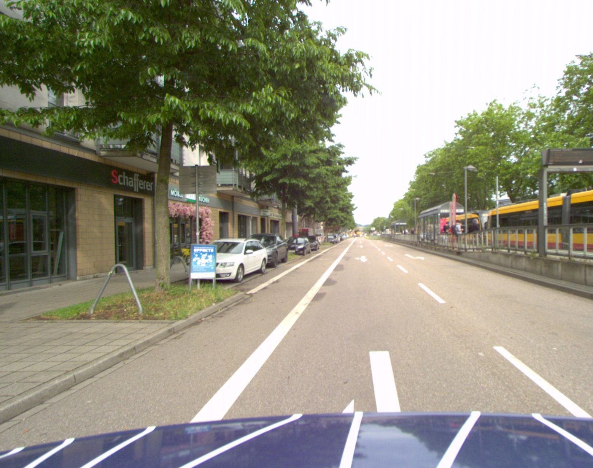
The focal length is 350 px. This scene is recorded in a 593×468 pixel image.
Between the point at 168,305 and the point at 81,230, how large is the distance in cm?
618

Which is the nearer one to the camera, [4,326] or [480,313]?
[480,313]

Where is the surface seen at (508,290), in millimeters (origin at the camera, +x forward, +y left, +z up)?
(8540, -5827, -1546)

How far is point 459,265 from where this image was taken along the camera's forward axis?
49.0ft

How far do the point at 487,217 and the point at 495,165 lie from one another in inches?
568

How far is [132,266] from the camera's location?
16.3 m

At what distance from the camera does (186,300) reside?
867cm

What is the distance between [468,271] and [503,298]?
530 centimetres

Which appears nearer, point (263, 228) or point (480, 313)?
point (480, 313)

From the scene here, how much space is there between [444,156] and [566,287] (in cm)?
4885

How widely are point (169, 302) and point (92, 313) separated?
1.37 meters

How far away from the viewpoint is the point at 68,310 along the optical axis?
858 cm

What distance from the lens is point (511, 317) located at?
232 inches

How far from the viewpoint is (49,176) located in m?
11.4

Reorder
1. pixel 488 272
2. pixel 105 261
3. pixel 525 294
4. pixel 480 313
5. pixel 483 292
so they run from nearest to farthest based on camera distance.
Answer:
pixel 480 313, pixel 525 294, pixel 483 292, pixel 488 272, pixel 105 261

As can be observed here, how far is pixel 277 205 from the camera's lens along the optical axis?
111ft

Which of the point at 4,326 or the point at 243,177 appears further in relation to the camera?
the point at 243,177

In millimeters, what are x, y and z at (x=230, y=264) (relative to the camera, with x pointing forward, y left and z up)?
(12001, 2012, -1011)

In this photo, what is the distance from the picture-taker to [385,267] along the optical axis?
1587cm

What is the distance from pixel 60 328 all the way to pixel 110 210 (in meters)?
7.73

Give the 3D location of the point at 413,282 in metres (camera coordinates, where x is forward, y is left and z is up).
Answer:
(10.90, -3.93, -1.60)

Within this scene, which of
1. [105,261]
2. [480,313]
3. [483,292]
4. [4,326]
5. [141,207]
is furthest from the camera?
[141,207]

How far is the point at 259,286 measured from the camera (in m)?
12.3
